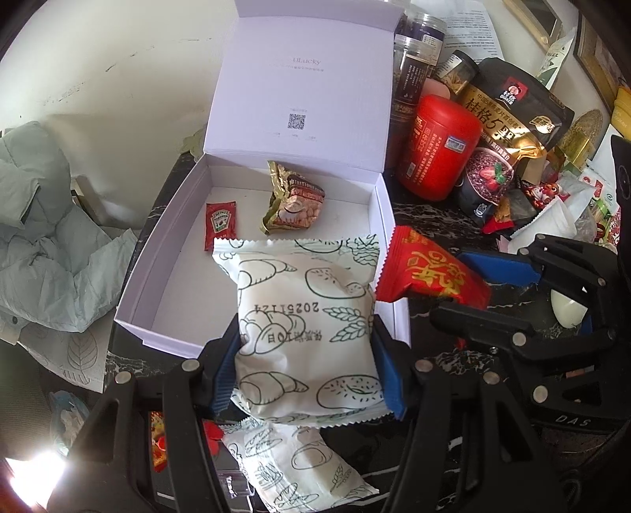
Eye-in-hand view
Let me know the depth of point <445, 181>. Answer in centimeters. 31.1cm.
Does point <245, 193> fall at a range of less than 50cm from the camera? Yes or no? Yes.
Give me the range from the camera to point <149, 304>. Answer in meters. 0.184m.
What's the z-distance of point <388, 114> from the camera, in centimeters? 25.3cm.
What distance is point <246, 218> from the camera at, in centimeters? 27.9cm.
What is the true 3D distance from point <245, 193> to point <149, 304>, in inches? 7.2in.
